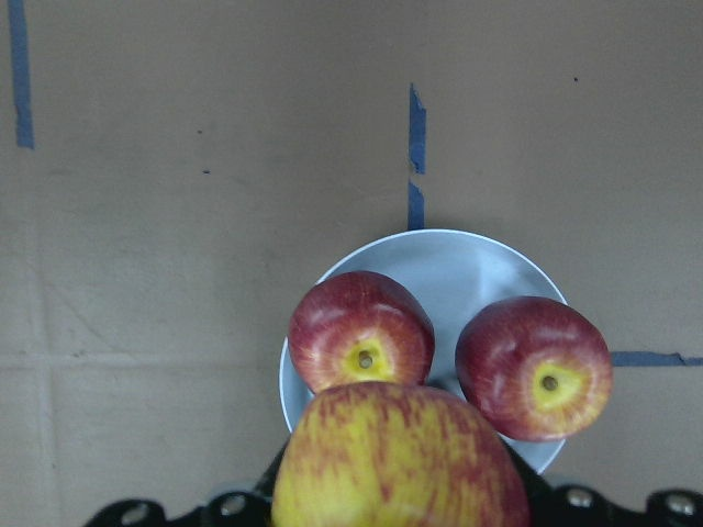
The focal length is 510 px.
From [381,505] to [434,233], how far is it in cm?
21.2

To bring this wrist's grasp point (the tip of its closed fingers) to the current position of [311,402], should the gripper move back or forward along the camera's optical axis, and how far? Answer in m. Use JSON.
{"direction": "back", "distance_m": 0.029}

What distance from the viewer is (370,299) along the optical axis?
0.255 meters

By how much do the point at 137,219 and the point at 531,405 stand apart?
0.815 ft

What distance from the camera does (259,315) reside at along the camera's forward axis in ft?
1.055

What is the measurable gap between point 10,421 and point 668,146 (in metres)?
0.450

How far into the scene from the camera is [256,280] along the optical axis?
1.044 feet

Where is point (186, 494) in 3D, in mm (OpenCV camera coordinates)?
(-111, 152, 338)

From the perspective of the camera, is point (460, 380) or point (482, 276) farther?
point (482, 276)

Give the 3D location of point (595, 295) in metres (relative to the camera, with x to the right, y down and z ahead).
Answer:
(0.154, 0.019, 0.323)

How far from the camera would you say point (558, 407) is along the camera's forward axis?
25.7 centimetres

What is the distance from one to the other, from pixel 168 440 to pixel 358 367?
0.160 m

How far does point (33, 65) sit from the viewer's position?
11.73 inches

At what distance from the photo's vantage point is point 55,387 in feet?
1.070

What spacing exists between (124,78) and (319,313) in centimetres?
18.4

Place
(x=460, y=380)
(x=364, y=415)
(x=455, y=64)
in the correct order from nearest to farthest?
(x=364, y=415) → (x=460, y=380) → (x=455, y=64)

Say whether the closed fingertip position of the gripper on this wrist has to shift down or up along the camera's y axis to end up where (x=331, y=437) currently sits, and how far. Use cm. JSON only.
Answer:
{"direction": "up", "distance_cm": 2.0}

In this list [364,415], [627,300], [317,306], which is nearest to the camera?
[364,415]

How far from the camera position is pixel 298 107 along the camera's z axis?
0.997 ft

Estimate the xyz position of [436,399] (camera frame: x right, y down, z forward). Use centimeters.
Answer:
(2.0, 3.2, 12.4)

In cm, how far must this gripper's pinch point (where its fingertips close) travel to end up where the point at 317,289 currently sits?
12.0

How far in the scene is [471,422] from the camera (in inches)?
4.71

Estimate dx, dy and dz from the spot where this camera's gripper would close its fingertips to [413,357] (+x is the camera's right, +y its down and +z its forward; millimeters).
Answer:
(18, -12, 94)

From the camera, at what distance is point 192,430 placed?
1.089 feet

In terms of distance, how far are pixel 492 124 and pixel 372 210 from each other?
8.8cm

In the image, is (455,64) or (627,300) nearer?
(455,64)

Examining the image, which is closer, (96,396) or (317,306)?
(317,306)
